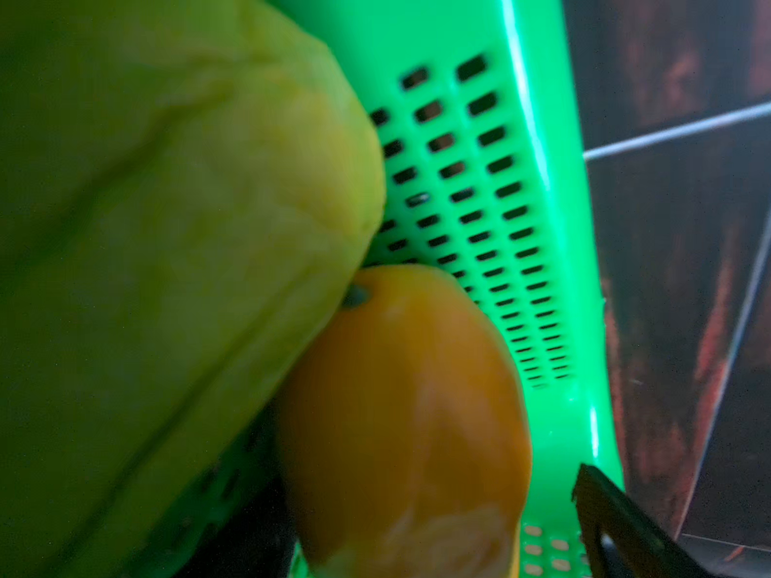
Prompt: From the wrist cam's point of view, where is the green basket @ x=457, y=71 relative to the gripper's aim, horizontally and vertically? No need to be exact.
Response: Right by 1 cm, up by 10 cm

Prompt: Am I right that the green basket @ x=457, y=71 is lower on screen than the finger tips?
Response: No

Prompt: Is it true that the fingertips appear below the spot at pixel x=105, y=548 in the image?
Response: No

